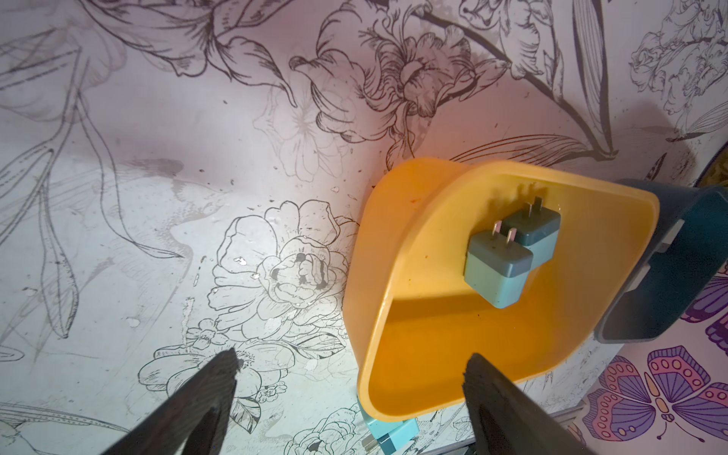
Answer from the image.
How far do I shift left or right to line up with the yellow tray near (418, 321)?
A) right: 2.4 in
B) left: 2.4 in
A) right: 2.4 in

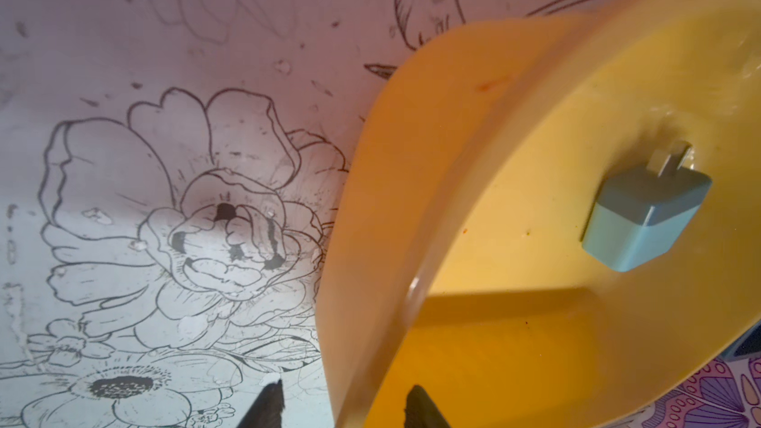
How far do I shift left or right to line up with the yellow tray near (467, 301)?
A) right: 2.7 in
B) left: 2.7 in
A) right: 2.7 in

